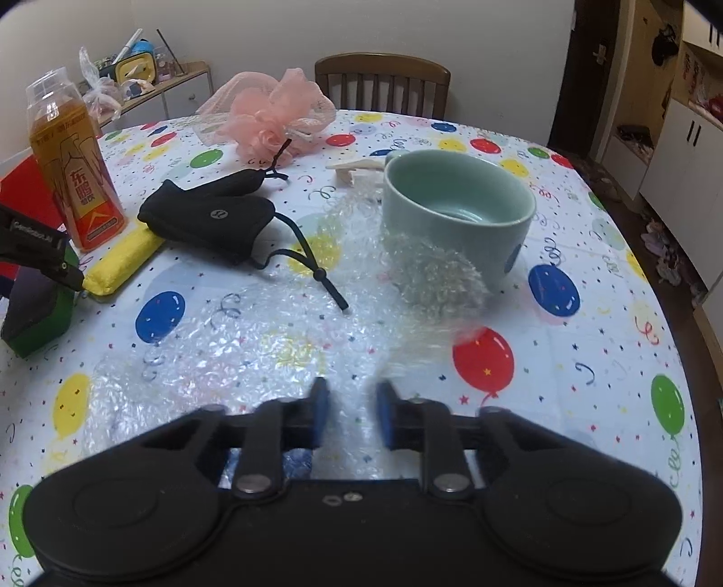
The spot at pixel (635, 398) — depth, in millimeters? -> 154 mm.
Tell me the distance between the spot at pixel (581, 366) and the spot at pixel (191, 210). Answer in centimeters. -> They're about 28.6 cm apart.
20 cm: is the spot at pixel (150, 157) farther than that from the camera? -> yes
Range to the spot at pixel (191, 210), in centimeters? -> Roughly 22.0 cm.
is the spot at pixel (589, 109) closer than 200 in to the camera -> yes
